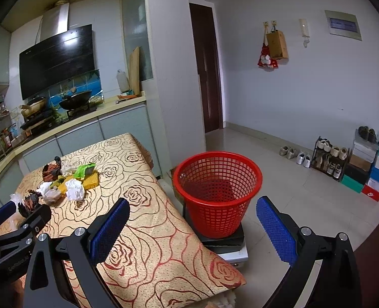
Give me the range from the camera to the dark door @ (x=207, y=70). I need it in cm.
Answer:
roughly 198.9 centimeters
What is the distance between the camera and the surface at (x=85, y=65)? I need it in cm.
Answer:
roughly 105.4 centimeters
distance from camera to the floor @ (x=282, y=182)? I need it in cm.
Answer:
roughly 119.4 centimeters
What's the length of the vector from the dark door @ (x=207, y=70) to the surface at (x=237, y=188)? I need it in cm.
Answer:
roughly 201.8 centimeters
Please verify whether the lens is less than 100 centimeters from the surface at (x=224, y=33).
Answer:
nope
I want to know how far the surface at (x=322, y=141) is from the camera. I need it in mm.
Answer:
roughly 1126 millimeters
